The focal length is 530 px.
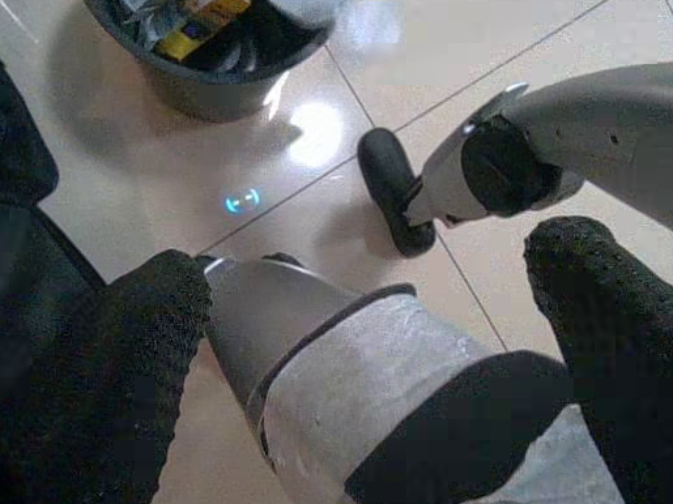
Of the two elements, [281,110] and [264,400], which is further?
[281,110]

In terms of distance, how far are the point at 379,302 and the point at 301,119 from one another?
1.703ft

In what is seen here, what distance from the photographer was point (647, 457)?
0.072m

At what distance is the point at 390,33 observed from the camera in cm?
69.9

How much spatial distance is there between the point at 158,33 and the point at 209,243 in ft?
0.828

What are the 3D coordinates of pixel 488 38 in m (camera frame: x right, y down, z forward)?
(0.210, -0.296, 0.732)

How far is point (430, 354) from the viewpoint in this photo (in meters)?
0.168

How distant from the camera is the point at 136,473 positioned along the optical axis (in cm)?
7.6

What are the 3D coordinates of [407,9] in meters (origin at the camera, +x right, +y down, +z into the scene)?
(0.094, -0.324, 0.702)

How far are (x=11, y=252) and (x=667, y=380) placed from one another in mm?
525

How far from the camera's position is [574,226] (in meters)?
0.090

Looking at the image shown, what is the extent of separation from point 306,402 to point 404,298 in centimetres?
5.5

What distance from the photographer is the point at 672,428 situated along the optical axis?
0.218ft

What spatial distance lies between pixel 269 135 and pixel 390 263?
0.231 meters

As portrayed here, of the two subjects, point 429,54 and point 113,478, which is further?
point 429,54

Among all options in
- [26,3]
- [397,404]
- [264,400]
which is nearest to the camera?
[397,404]

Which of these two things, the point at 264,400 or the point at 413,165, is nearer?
the point at 264,400

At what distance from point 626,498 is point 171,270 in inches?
3.11

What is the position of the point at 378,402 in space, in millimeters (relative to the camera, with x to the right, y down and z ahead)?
(12, 44, 156)

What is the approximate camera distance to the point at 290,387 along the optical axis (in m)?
0.182

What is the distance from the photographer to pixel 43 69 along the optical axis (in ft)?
1.955

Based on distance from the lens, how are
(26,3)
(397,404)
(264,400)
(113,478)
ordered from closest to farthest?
1. (113,478)
2. (397,404)
3. (264,400)
4. (26,3)

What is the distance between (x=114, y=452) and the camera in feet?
0.224
